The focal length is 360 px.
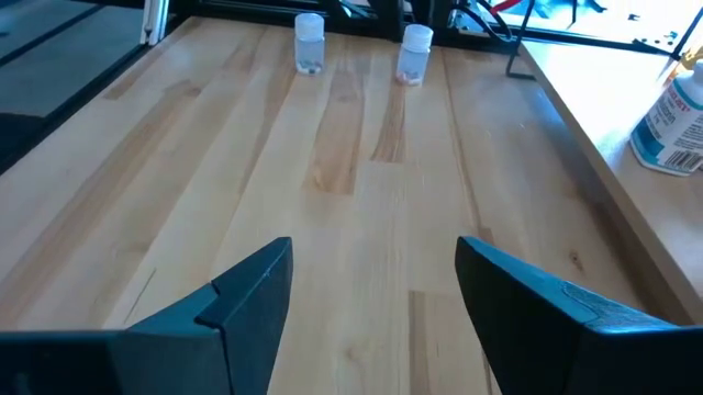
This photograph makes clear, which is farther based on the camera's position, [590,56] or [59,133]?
[590,56]

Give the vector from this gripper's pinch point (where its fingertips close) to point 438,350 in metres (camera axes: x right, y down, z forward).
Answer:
(0.040, 0.070, 0.099)

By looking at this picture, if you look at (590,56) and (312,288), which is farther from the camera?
(590,56)

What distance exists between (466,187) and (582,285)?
4.44 inches

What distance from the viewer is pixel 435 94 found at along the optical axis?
42.0 cm

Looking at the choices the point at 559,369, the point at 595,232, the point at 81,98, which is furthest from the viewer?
the point at 81,98

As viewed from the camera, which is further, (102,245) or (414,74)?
(414,74)

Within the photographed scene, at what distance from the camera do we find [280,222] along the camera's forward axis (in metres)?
0.267

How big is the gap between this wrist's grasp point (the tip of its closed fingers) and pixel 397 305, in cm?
12.8

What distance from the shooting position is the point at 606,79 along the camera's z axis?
383 millimetres

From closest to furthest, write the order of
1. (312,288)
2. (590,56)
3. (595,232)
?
(312,288) → (595,232) → (590,56)

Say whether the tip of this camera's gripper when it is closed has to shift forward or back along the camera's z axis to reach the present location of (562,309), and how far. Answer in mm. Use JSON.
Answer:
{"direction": "back", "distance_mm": 46}

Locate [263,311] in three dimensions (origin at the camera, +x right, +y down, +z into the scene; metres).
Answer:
(-0.019, 0.025, 0.078)

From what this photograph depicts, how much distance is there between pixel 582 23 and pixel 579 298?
687 mm

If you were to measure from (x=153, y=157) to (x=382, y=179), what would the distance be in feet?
0.644

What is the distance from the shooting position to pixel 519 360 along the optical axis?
76 millimetres

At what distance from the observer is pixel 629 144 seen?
0.295 m

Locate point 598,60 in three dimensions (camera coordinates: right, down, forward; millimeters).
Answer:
(291, -162, 421)

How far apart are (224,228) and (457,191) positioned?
19.0 centimetres

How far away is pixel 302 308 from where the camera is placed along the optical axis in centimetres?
22.0

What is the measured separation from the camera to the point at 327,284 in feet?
0.764

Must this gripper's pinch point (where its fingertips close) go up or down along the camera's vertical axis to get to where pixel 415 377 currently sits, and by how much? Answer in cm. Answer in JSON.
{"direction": "down", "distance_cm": 8.0}

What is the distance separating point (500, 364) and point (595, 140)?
0.283 meters

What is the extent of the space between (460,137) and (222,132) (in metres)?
0.233

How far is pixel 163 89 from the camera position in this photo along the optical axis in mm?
381

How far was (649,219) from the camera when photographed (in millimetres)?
234

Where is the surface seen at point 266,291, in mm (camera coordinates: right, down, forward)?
(-19, 21, 80)
